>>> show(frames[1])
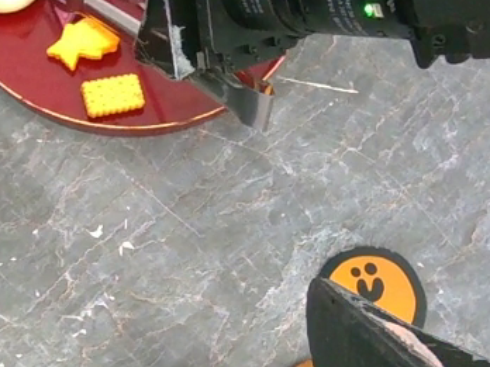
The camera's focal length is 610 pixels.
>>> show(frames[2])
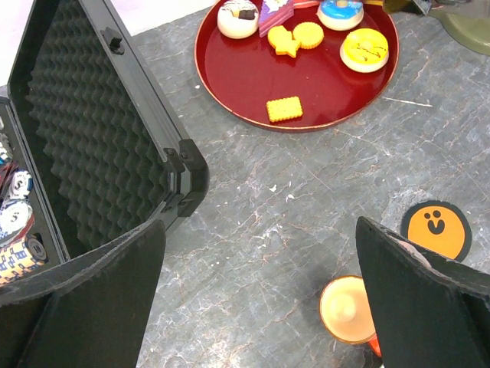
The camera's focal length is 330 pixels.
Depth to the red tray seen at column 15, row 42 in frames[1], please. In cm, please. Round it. Approximately 50cm.
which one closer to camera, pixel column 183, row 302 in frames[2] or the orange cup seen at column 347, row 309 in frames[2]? The orange cup seen at column 347, row 309 in frames[2].
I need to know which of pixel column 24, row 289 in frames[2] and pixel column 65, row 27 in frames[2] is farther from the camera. Pixel column 65, row 27 in frames[2].
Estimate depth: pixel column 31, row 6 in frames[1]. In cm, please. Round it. Approximately 52cm.
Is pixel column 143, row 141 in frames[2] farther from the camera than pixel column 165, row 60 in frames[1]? No.
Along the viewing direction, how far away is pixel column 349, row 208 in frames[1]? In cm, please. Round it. Approximately 50cm.
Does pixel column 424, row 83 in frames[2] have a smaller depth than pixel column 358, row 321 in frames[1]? No.
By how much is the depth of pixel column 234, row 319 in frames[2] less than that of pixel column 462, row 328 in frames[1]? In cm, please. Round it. 9cm.
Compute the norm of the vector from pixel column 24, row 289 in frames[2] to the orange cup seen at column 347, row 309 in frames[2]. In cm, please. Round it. Approximately 30cm.
